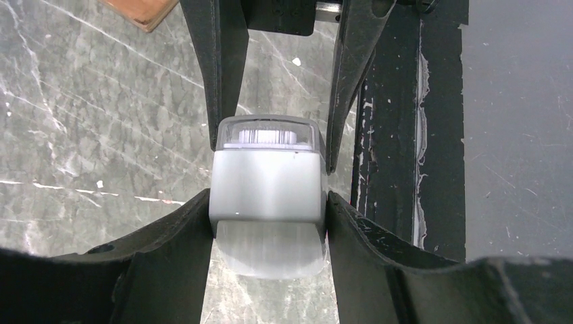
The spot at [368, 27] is 20.1 cm above the work surface.
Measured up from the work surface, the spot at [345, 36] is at 19.8 cm.
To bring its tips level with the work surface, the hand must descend 15.0 cm.
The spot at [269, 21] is 15.2 cm above the work surface.
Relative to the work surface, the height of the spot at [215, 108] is 16.7 cm.
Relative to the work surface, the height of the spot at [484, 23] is 0.0 cm.
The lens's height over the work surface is 30.0 cm.
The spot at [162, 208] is 0.0 cm above the work surface.
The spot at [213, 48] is 18.4 cm above the work surface.
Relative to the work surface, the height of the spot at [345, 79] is 18.7 cm.
